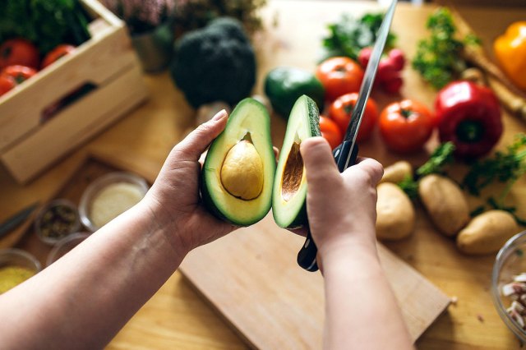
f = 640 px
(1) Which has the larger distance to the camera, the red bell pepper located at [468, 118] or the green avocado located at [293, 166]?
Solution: The red bell pepper.
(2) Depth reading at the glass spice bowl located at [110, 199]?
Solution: Approximately 76.7 cm.
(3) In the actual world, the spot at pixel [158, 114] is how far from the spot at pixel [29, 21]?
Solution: Approximately 19.5 cm.
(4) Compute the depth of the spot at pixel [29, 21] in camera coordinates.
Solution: Approximately 80.1 cm.
